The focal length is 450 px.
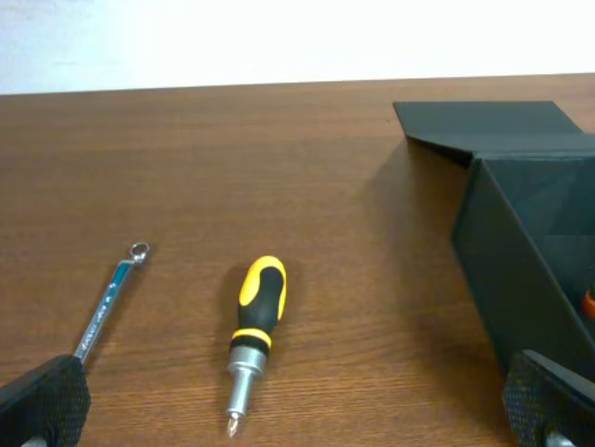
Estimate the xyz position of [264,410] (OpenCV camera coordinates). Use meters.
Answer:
(-0.019, 0.108, 0.258)

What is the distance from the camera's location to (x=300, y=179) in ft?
1.409

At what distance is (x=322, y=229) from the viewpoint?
1.237ft

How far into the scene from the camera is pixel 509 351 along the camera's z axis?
0.271 m

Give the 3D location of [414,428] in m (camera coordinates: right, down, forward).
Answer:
(0.066, 0.116, 0.251)

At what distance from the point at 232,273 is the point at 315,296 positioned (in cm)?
6.6

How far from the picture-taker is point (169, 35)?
0.536 m

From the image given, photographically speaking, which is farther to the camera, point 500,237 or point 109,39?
point 109,39

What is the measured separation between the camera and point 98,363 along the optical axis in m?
0.281

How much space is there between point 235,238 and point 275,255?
3.9 centimetres

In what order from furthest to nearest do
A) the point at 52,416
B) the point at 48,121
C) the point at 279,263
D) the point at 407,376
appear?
the point at 48,121 > the point at 279,263 > the point at 407,376 > the point at 52,416

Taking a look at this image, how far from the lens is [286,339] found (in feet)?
0.970

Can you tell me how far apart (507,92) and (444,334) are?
0.408 metres

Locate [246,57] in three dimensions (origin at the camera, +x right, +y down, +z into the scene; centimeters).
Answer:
(-6.4, -21.1, 56.3)

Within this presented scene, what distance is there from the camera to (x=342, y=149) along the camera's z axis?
1.543 feet

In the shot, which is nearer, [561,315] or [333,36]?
[561,315]

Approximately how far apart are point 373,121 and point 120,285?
331 millimetres

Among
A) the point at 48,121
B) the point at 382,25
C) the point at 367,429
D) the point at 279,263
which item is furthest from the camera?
the point at 382,25

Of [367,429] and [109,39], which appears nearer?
[367,429]

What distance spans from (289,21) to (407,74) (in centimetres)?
17.6

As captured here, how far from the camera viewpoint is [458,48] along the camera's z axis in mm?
584

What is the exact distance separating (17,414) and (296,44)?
551mm

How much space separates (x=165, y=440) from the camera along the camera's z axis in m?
0.245
